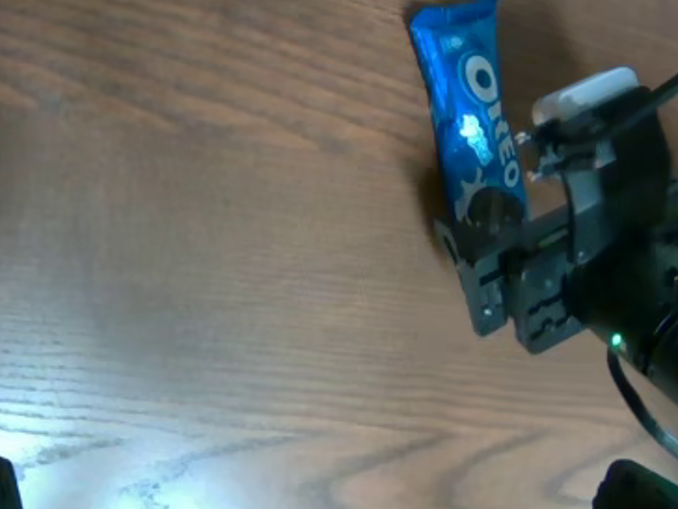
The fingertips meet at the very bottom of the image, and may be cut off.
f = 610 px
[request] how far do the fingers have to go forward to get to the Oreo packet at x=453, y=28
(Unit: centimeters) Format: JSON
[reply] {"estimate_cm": 33.5}
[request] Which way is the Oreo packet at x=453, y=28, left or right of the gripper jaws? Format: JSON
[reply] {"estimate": "right"}
